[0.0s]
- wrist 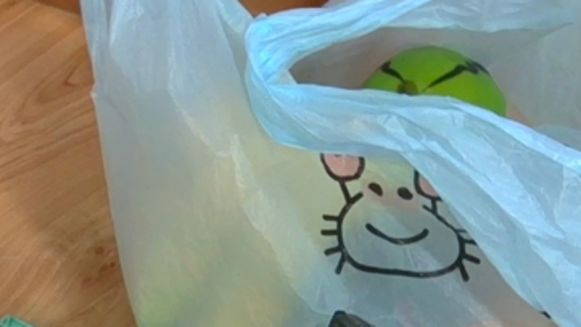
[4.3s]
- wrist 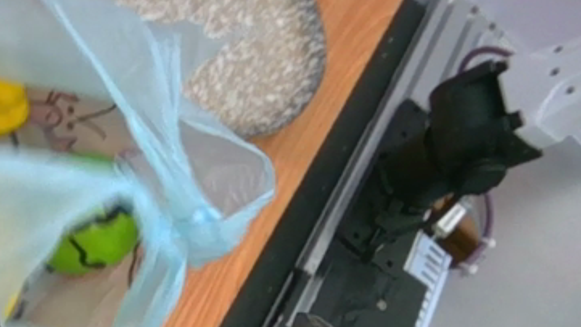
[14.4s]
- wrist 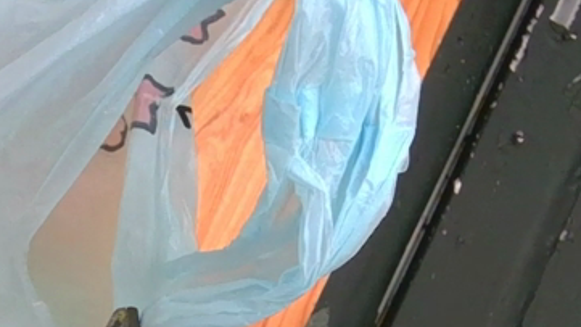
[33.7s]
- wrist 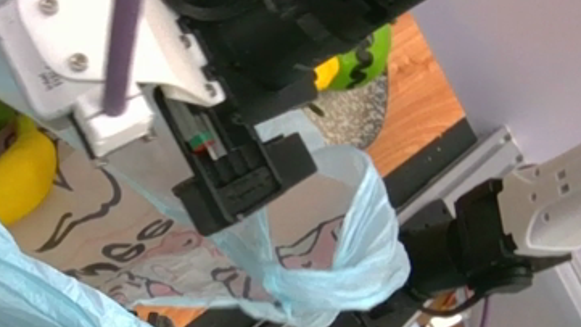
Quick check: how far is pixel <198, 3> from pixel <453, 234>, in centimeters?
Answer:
42.1
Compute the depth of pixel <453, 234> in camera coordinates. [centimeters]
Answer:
63.2
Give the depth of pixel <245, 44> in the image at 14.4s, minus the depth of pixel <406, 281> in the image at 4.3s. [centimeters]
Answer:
-29.7
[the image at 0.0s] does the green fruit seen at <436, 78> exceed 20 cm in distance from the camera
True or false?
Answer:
True
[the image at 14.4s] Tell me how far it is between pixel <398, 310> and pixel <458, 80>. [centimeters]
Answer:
12.5
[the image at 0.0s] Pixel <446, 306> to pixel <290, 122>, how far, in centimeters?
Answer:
10.1
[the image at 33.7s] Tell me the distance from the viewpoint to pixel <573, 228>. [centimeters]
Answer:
53.9
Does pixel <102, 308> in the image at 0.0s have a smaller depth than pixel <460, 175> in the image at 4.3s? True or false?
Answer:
True
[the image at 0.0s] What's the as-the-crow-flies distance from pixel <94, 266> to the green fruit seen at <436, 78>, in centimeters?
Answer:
20.9
